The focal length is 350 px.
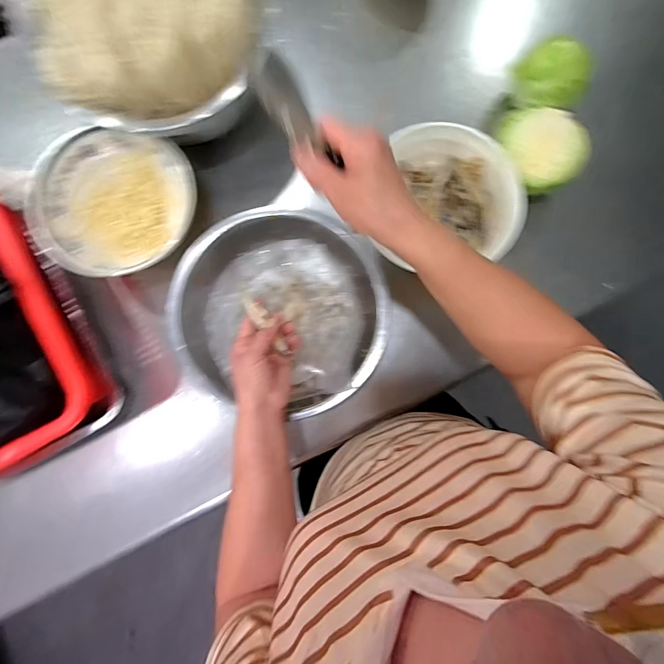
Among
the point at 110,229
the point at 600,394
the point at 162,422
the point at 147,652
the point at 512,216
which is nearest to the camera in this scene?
the point at 600,394

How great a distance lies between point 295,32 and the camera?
0.589 meters

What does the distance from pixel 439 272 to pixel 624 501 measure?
0.203 m

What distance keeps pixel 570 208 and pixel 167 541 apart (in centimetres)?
209.4

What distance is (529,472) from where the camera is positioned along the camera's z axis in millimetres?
242

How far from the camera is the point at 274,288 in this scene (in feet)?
1.767

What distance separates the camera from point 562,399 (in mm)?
274

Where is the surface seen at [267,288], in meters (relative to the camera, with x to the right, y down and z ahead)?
(-0.095, -0.065, 0.536)

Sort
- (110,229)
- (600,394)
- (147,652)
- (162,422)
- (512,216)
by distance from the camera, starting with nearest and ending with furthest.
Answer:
(600,394)
(512,216)
(110,229)
(162,422)
(147,652)

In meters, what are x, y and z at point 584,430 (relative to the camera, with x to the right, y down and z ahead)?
(0.187, 0.073, 0.245)

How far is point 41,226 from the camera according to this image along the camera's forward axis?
0.517 metres

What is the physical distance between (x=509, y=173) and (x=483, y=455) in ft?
1.351

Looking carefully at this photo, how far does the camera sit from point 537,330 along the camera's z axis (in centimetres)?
30.6

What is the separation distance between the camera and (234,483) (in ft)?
1.283

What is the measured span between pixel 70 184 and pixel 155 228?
12.0 cm

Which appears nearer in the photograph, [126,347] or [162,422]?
[126,347]

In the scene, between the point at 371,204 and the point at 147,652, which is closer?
the point at 371,204

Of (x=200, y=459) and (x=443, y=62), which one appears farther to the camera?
(x=200, y=459)

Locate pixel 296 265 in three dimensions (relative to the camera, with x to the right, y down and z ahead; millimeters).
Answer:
(-50, -97, 524)

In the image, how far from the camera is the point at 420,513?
10.04 inches

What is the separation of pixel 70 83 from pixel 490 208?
0.581 m

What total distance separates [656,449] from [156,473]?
77.5cm

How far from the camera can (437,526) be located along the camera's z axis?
0.786ft
